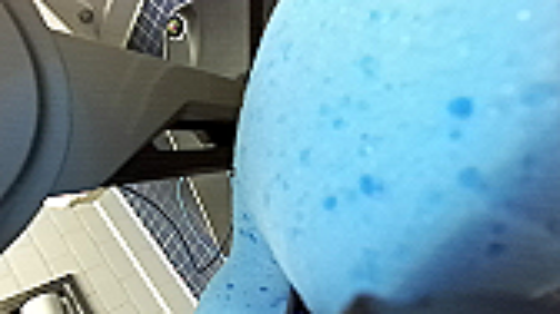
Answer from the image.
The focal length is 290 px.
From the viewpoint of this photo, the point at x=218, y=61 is 55.6cm away.
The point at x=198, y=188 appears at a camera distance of 57.4cm.
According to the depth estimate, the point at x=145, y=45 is 98.5cm from the camera.
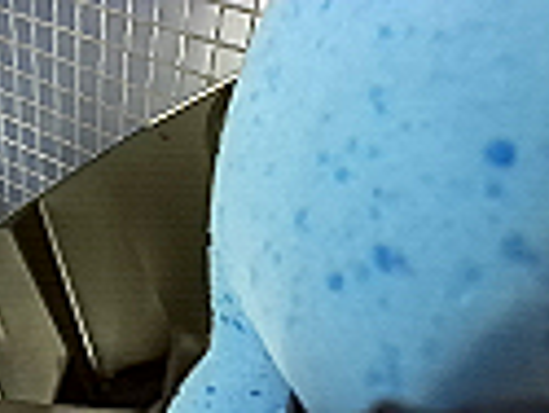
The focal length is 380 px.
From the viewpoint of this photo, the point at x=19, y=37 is 68.8cm away.
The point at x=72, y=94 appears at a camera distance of 68.5cm.
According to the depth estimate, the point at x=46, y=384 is 52.3cm from the camera.
